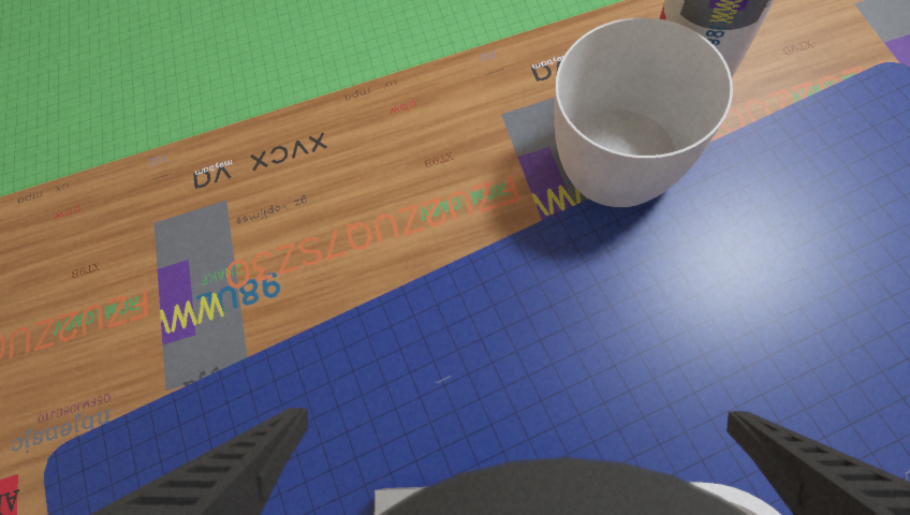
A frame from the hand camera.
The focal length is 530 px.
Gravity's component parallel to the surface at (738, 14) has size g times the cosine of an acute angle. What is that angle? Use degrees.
~0°
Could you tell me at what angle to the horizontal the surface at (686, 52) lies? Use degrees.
~89°
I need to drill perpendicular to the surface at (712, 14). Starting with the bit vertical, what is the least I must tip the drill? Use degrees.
~90°
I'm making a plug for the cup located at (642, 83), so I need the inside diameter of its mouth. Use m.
~0.074 m
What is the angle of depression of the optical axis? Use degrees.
~68°
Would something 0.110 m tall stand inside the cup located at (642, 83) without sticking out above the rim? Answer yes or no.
no
